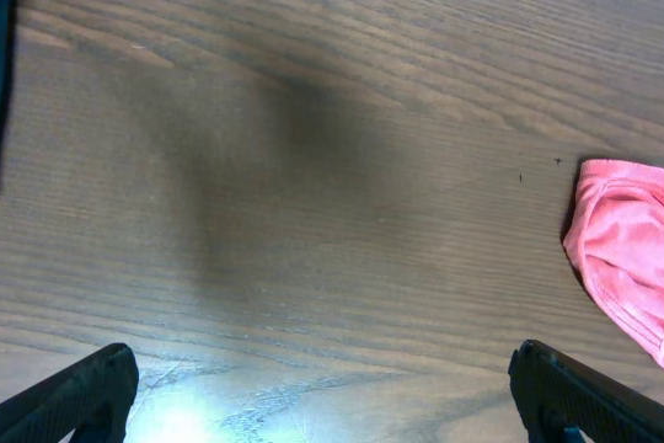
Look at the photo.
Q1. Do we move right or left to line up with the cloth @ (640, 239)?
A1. right

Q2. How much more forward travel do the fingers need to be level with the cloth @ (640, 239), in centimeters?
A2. 19.5

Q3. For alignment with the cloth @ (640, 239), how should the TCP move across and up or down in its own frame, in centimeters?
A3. right by 24.0; down by 7.2

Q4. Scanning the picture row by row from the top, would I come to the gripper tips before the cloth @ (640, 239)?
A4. no

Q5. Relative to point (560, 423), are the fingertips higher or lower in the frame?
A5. higher

